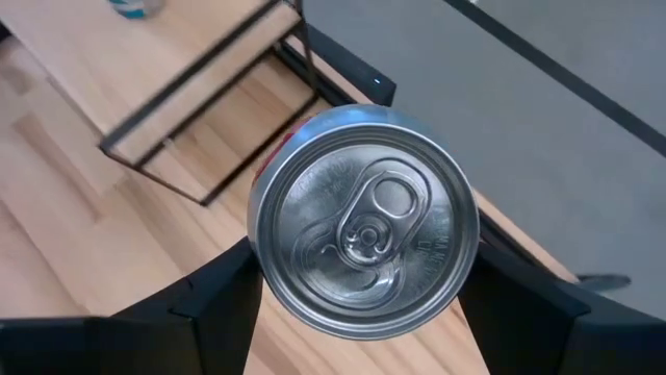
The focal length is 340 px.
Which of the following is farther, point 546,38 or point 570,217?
point 546,38

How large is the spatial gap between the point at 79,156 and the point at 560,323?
0.538m

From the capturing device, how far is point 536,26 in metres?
1.426

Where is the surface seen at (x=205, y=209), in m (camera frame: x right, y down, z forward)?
(-0.152, 0.025, 0.416)

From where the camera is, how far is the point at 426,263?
0.288 feet

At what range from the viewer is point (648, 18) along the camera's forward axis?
1.422m

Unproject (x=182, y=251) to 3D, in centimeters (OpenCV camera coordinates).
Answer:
(-17.5, 7.4, 40.3)

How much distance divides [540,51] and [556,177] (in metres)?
0.548

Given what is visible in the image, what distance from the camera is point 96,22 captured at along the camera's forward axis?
1.045 ft

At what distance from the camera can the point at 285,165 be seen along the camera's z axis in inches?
3.32

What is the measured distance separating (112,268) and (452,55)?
1425 millimetres

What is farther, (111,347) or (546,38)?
(546,38)

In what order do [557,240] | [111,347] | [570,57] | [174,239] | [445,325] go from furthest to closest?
1. [570,57]
2. [557,240]
3. [174,239]
4. [445,325]
5. [111,347]

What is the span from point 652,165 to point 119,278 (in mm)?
1700

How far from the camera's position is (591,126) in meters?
1.300

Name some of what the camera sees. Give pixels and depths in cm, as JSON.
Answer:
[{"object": "can", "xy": [363, 220], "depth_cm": 8.6}]

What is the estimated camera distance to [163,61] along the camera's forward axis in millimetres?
303

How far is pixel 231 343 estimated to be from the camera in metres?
0.077
